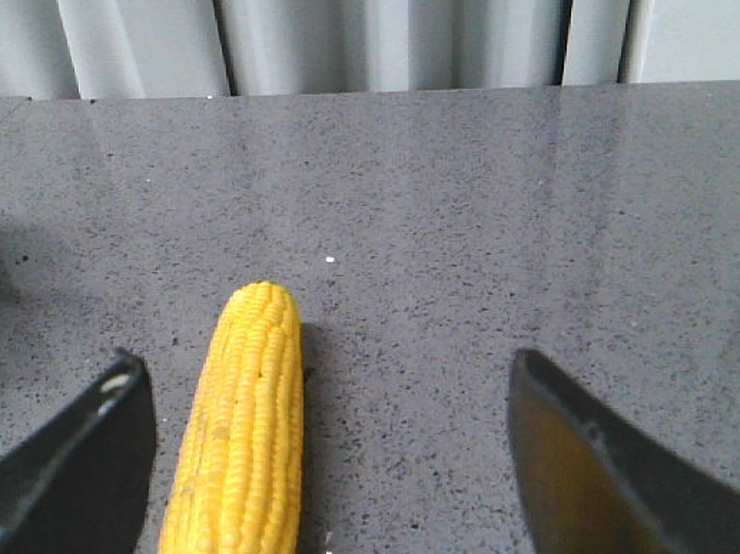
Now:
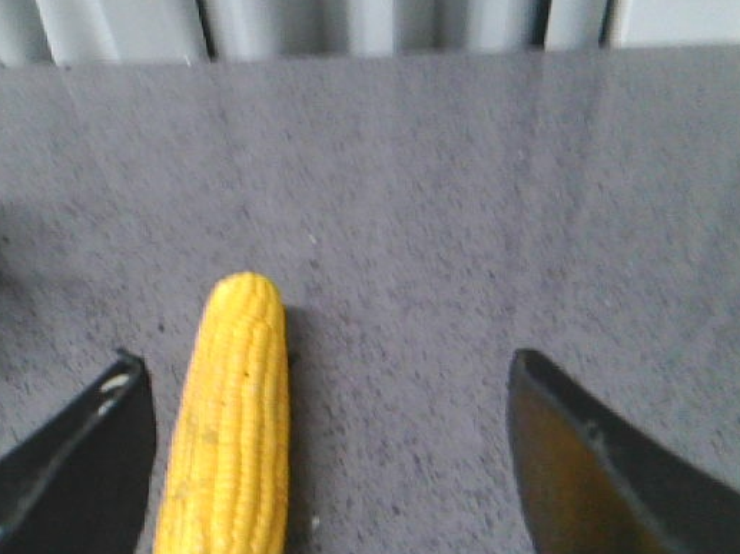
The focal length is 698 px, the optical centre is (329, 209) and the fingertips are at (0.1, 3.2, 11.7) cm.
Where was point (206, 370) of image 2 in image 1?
[219, 370]
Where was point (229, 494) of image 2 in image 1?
[239, 488]
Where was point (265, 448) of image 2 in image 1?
[277, 447]
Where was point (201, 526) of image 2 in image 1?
[208, 519]
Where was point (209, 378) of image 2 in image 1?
[222, 377]
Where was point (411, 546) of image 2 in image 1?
out of view
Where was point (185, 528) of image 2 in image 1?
[192, 523]
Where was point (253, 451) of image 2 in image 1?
[265, 448]
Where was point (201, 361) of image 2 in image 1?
[214, 363]
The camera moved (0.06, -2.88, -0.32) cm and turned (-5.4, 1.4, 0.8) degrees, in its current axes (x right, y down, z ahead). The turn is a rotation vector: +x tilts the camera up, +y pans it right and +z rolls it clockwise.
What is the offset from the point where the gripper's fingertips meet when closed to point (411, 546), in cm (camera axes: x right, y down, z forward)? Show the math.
Same point in image 1: out of view, so can't triangulate
Depth by eye ~ 29.7 cm
Right of the camera ~ 3.5 cm
Down from the camera ~ 14.1 cm
From the fingertips = (right, down, depth) - fingertips = (3.5, 14.1, 29.7) - (0.1, 3.2, 11.7) = (3.4, 10.9, 18.0) cm
Between the fingers? no
